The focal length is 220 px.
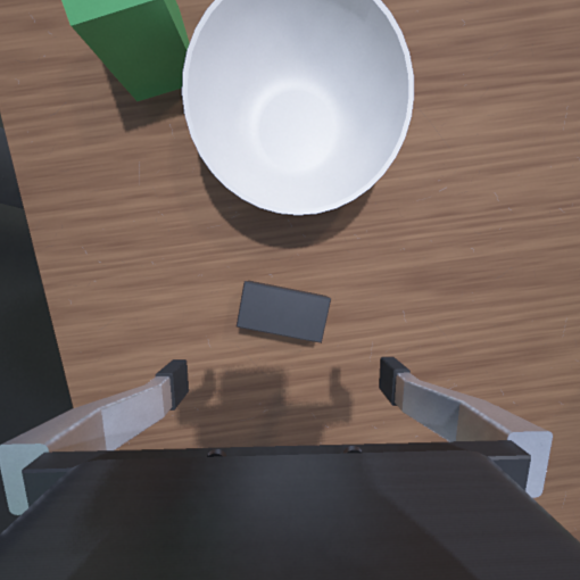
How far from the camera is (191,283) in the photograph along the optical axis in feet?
0.622

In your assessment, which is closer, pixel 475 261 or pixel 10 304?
pixel 475 261

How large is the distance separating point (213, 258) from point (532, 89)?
294 millimetres

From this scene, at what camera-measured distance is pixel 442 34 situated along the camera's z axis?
0.582 feet

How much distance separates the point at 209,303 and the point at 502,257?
0.843ft

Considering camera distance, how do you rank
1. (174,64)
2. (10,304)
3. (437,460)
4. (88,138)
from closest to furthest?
(437,460)
(174,64)
(88,138)
(10,304)

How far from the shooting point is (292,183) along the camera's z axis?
0.180 m

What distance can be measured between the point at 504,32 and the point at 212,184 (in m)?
0.259

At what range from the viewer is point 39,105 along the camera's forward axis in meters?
0.179

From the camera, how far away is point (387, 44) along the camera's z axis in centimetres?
14.7

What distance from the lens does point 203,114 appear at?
6.04 inches

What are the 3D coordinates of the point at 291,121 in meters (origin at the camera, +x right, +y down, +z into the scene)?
(0.001, -0.133, 0.177)

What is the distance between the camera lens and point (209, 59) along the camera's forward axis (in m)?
0.151

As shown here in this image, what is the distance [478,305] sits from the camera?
19.3 cm

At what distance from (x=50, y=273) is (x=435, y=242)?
330mm

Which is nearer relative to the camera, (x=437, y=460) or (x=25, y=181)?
(x=437, y=460)

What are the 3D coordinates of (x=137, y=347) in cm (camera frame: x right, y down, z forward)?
(-13.6, 5.1, 19.3)
